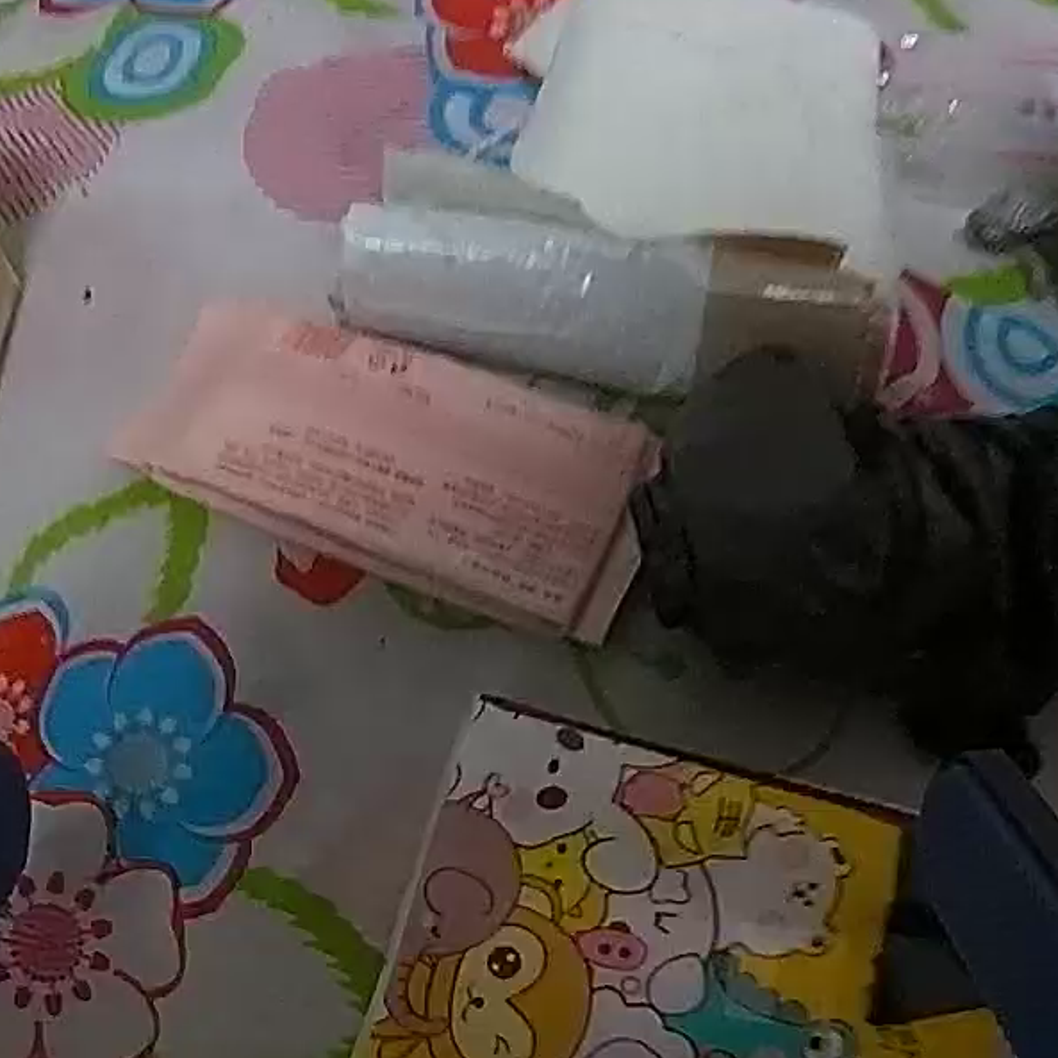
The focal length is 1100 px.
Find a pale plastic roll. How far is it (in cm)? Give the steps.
Position in the image: (509, 291)
Edge pixels: (338, 273), (702, 323)
Apparent span = sqrt((702 - 338)^2 + (323 - 273)^2) = 367 px
True span ≈ 6.3 cm
Depth = focal length * true span / apparent span = 1100 * 6.3 / 367 = 18.9 cm
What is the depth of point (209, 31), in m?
0.275
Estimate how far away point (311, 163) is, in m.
0.239
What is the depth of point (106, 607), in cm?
17.3
